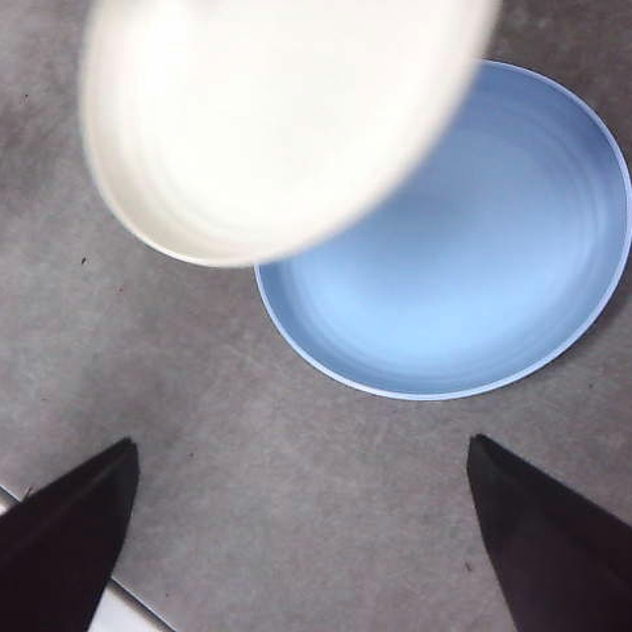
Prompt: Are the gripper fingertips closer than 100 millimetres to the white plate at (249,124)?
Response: No

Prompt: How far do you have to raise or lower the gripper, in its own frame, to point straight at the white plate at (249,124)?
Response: 2.1 inches up

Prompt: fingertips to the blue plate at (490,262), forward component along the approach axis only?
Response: 8.2 inches

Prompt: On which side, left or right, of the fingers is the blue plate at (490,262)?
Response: Right

